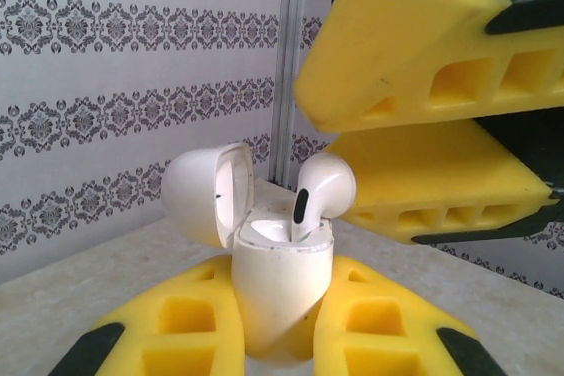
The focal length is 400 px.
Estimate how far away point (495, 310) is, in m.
0.549
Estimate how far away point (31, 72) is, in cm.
51.3
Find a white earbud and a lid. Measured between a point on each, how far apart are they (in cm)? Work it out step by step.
White earbud: pixel (326, 191), depth ≈ 8.8 cm
Lid: pixel (208, 183), depth ≈ 8.6 cm
Difference in the image plane ≈ 2.6 cm
Depth difference = 8.8 - 8.6 = 0.2 cm
Distance = sqrt(difference in the image plane^2 + depth difference^2) = sqrt(2.6^2 + 0.2^2) = 2.6 cm
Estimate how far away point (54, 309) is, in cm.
48.8
